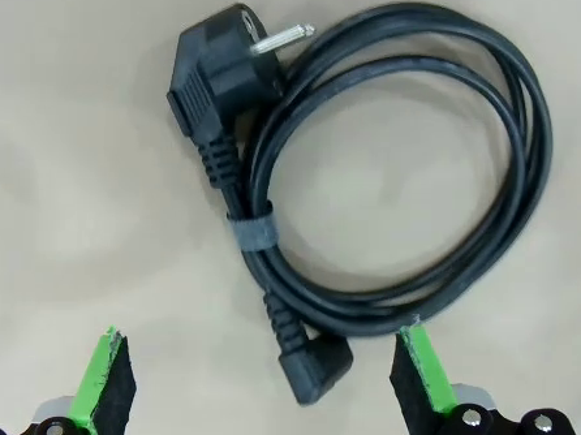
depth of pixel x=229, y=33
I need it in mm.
146
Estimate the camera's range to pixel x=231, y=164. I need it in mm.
173
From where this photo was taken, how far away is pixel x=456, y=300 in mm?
230
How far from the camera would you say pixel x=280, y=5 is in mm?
171
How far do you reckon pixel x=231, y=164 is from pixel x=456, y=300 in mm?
136
